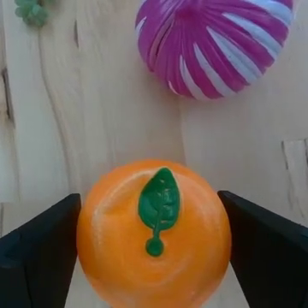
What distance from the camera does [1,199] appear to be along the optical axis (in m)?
0.120

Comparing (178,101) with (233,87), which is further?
(178,101)

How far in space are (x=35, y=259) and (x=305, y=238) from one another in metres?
0.065

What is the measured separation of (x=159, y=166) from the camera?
0.280ft

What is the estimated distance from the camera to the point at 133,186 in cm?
8.1

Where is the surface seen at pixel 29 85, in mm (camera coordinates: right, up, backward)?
(-59, 32, -126)

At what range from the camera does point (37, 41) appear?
0.420 feet

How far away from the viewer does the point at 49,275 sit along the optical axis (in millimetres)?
70

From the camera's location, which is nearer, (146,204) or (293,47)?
(146,204)

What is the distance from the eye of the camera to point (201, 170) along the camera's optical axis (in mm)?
128

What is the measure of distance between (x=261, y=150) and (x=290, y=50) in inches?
1.93

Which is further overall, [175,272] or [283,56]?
[283,56]

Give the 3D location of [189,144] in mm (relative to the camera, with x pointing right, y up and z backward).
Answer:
(16, 4, -129)

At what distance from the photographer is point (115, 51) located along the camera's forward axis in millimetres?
130

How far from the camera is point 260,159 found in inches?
5.14

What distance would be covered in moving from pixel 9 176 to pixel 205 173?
0.090 metres

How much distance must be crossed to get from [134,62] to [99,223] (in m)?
0.082

